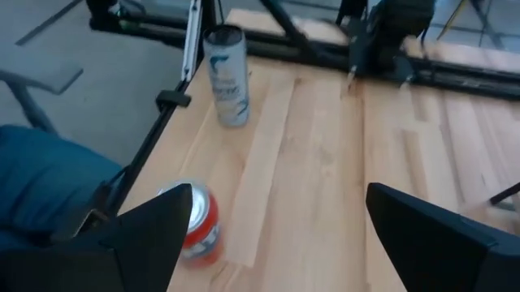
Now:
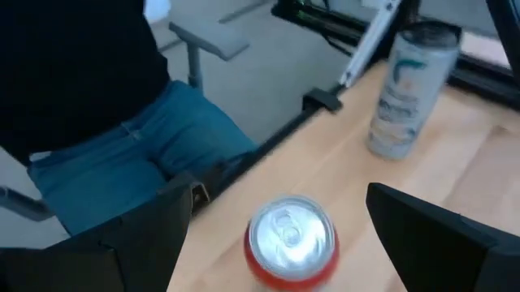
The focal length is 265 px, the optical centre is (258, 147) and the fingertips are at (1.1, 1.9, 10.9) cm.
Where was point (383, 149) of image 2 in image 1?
[231, 121]
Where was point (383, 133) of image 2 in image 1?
[225, 110]
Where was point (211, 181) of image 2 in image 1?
[102, 204]
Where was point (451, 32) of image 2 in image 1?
[235, 29]
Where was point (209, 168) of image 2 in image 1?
[92, 197]
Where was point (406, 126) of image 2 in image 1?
[238, 99]
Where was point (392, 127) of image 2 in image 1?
[229, 103]
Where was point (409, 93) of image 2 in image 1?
[228, 77]
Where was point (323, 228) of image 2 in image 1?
[202, 193]
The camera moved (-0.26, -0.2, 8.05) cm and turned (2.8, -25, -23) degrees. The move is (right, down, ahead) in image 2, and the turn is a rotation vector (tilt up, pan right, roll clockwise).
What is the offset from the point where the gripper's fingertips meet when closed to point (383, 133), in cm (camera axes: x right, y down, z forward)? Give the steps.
Same point in image 1: (225, 110)
Lens distortion: small
With the camera's turn undone = (225, 110) rotated by (-2.8, 25, 23) degrees = (356, 135)
Shift in x = 356 - 383 = -27 px
Pixels from centre = 356 - 258 = 98 px
Depth = (focal length * move right - pixels from centre * move ahead) / shift = (265 * (-0.26) - 98 * 8.05) / (-27) = (-68.9 - 788.9) / (-27) = -857.8 / (-27) = 31.8 cm
Right of the camera = (x - centre x) * depth / focal length = (383 - 258) * 31.8 / 265 = 15.0 cm
Down from the camera = (y - centre y) * depth / focal length = (133 - 147) * 31.8 / 265 = -1.7 cm
From the fingertips = (right, down, depth) - fingertips = (15.0, -1.7, 31.8) - (1.1, 1.9, 10.9) = (13.9, -3.6, 20.9) cm
Between the fingers? no
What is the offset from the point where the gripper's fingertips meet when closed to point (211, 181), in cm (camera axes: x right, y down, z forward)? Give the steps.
Same point in image 1: (102, 204)
Lens distortion: small, but the shift is too small to rely on once the turn is undone
Depth by eye ≈ 30.4 cm
Right of the camera = (x - centre x) * depth / focal length = (211 - 258) * 30.4 / 265 = -5.4 cm
Down from the camera = (y - centre y) * depth / focal length = (181 - 147) * 30.4 / 265 = 3.9 cm
From the fingertips = (right, down, depth) - fingertips = (-5.4, 3.9, 30.4) - (1.1, 1.9, 10.9) = (-6.5, 2.0, 19.5) cm
Between the fingers? no
